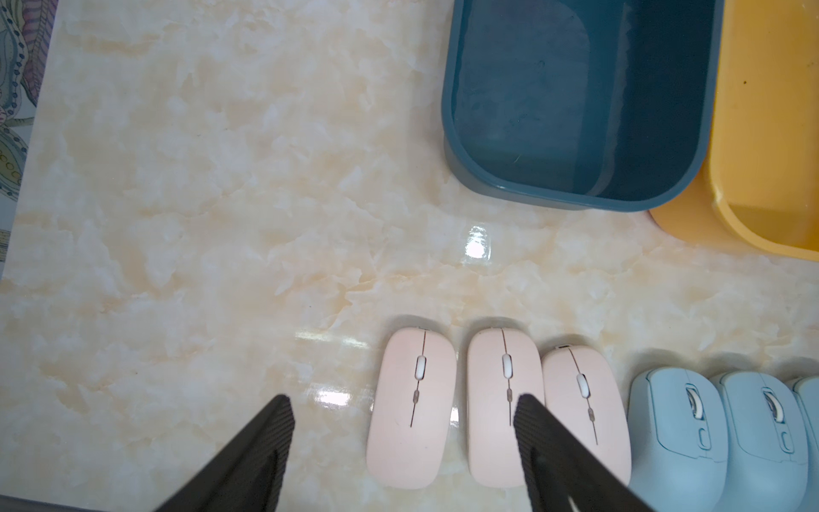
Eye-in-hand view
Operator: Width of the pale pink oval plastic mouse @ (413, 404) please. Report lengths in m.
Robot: 0.056
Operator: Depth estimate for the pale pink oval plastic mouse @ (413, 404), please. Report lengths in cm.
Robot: 20.5
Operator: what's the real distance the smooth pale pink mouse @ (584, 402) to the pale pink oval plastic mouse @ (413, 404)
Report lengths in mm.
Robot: 126
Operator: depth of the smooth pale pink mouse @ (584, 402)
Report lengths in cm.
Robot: 21.1
